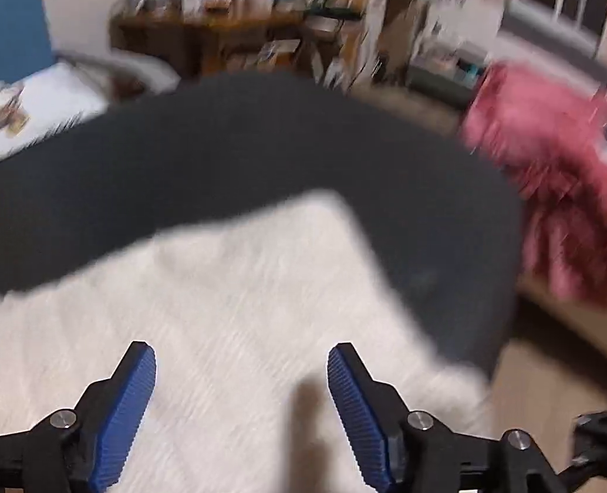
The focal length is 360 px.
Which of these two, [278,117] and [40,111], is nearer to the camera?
[278,117]

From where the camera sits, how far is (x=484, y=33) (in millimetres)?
2037

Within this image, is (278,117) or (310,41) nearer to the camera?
(278,117)

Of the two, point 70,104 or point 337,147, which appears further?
point 70,104

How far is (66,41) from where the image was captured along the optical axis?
957mm

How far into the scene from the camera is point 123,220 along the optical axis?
0.955 feet

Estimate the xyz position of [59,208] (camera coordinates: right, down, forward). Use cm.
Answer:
(-23.1, -3.8, 28.9)

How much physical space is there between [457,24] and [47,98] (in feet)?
8.50

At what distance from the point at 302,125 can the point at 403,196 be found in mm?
178

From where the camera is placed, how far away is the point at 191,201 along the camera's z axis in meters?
0.32

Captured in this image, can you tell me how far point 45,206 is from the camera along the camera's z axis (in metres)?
0.29

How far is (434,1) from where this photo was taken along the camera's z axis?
6.928 ft

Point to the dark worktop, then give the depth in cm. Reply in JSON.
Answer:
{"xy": [248, 147], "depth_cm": 40.9}

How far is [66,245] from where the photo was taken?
0.850 feet

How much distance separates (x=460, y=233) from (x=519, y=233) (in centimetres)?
10.0

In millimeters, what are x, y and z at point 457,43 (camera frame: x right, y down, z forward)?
(1156, -1411, 2128)

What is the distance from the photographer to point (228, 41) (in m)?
1.07

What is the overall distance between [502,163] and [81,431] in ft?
3.05
